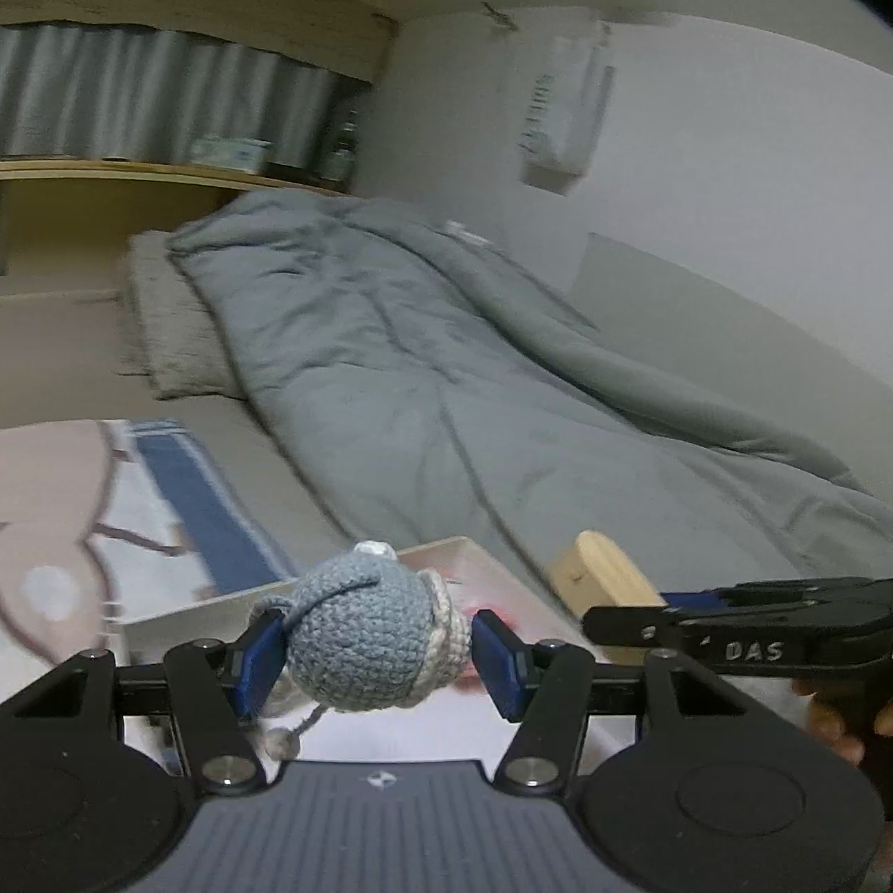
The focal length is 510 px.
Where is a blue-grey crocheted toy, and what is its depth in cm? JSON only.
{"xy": [375, 634], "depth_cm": 12.7}
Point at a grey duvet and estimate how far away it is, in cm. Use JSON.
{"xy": [428, 385], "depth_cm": 61.1}
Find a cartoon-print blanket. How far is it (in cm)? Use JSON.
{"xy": [47, 534], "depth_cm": 38.6}
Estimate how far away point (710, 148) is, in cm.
60.1
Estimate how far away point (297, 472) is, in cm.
63.0
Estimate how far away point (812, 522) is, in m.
0.44
